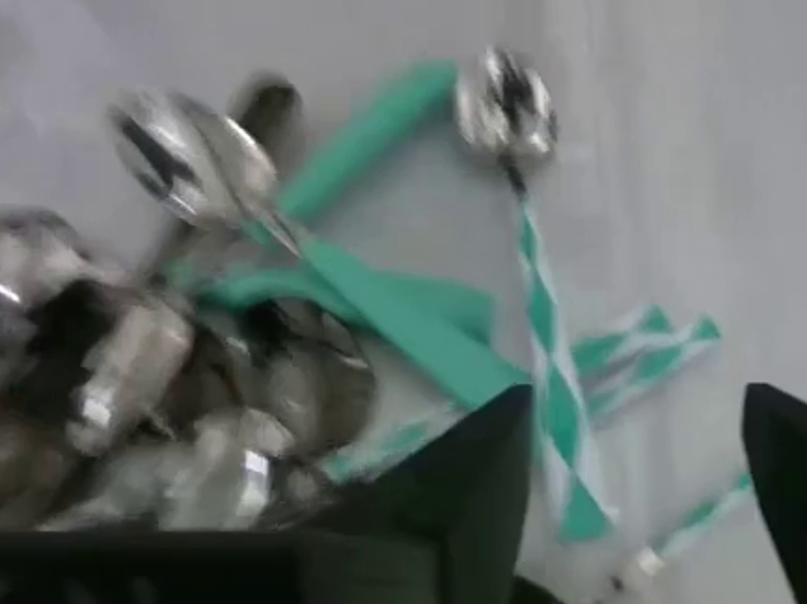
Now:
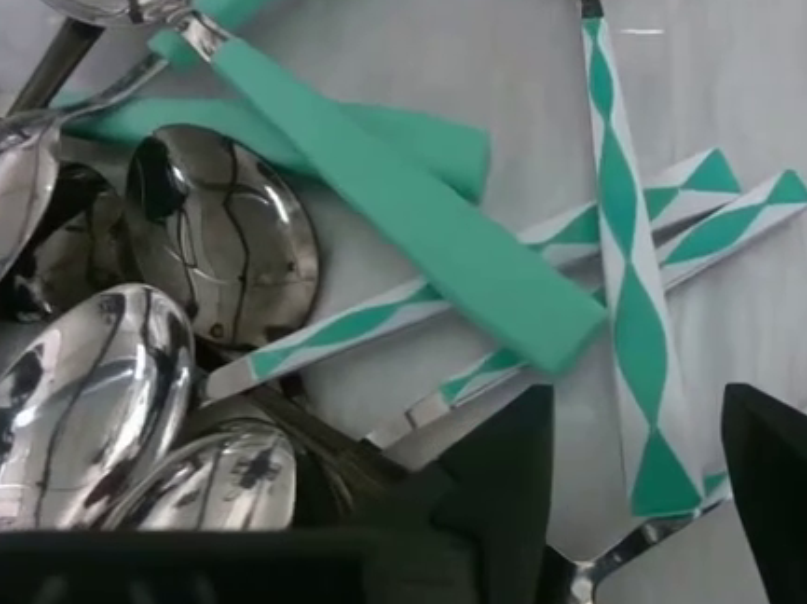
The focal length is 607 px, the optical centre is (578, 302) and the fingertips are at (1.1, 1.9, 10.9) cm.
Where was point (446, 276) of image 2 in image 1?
[470, 396]
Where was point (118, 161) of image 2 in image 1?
[217, 315]
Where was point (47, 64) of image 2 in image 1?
[160, 244]
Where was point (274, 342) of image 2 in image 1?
[340, 449]
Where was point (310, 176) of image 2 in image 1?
[365, 325]
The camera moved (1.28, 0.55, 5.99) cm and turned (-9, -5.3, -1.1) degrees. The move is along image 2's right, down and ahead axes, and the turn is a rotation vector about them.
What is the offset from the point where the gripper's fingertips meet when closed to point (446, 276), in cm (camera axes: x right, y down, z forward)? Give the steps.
Match in image 1: (470, 396)
Lens distortion: small
Without the rotation = (470, 396) rotated by (9, 5.3, 1.1) degrees = (527, 298)
Parallax in x = 527 - 446 = 81 px
Pixels from centre = 527 - 578 = -51 px
Depth = (focal length * move right - pixels from centre * move ahead) / parallax = (607 * 1.28 - (-51) * 5.99) / 81 = (776.96 - (-305.49)) / 81 = 1082.45 / 81 = 13.4 cm
Right of the camera = (x - centre x) * depth / focal length = (446 - 578) * 13.4 / 607 = -2.9 cm
Down from the camera = (y - centre y) * depth / focal length = (276 - 302) * 13.4 / 607 = -0.6 cm
From the fingertips = (right, down, depth) - fingertips = (-2.9, -0.6, 13.4) - (1.1, 1.9, 10.9) = (-4.0, -2.5, 2.5) cm
Between the fingers? no
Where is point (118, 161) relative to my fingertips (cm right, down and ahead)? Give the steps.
Match in image 1: (217, 315)
Lens distortion: small
Without the rotation = (217, 315) rotated by (9, 5.3, 1.1) degrees = (287, 215)
Parallax in x = 287 - 118 = 169 px
Pixels from centre = 287 - 578 = -291 px
Depth = (focal length * move right - pixels from centre * move ahead) / parallax = (607 * 1.28 - (-291) * 5.99) / 169 = (776.96 - (-1743.09)) / 169 = 2520.05 / 169 = 14.9 cm
Right of the camera ~ -11.5 cm
Down from the camera ~ -3.5 cm
From the fingertips = (right, down, depth) - fingertips = (-11.5, -3.5, 14.9) - (1.1, 1.9, 10.9) = (-12.6, -5.4, 4.0) cm
Between the fingers? no
